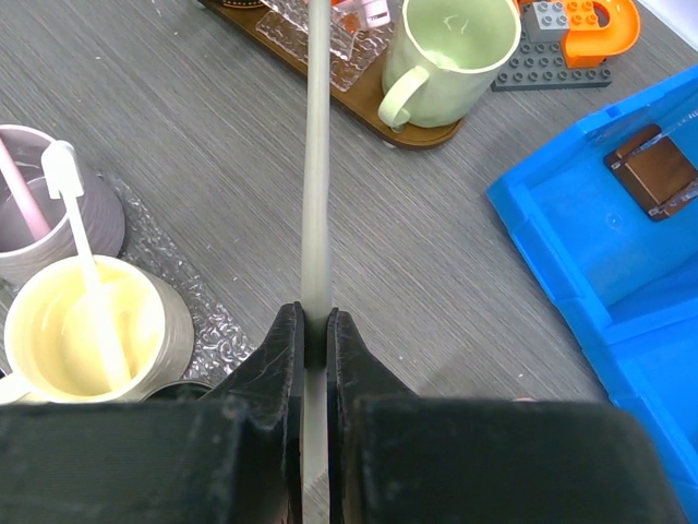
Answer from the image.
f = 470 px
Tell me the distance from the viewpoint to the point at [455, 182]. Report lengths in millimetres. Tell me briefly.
The camera is separated from the point at [455, 182] by 435 mm.
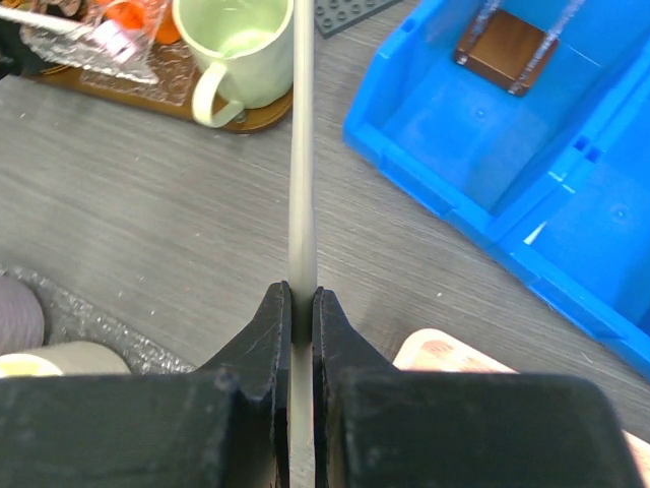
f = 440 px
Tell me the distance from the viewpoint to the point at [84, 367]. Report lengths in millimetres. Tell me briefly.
The camera is separated from the point at [84, 367] by 312 mm.
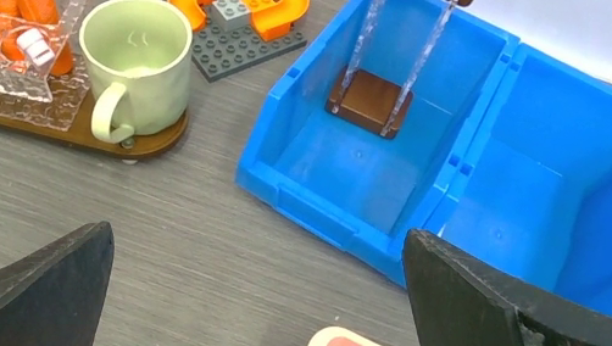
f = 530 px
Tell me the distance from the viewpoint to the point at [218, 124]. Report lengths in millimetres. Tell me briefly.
The camera is separated from the point at [218, 124] by 519 mm.
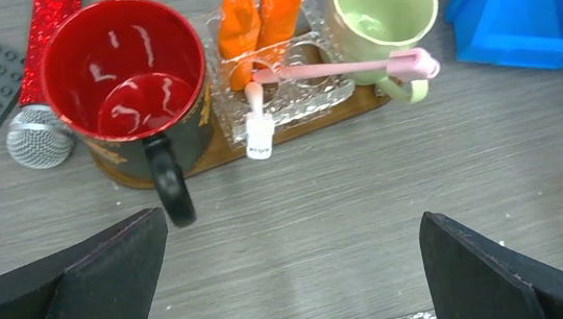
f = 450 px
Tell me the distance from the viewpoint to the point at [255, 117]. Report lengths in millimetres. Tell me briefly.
The camera is separated from the point at [255, 117] by 252 mm.
